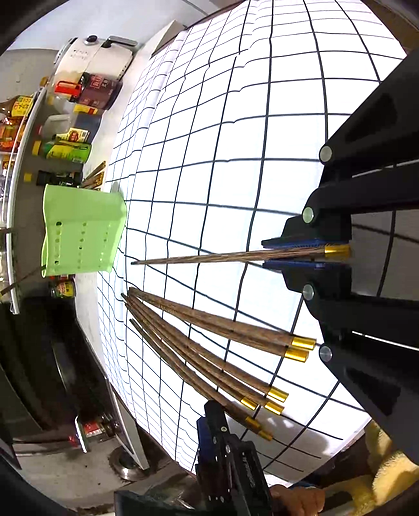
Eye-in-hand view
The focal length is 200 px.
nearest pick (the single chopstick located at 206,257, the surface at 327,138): the surface at 327,138
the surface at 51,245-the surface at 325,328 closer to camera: the surface at 325,328
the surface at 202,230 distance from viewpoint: 6.8 in
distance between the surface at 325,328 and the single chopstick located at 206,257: 4.6 in
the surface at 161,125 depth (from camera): 8.6 in
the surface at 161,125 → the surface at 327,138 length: 8.5 in
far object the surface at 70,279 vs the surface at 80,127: the surface at 70,279
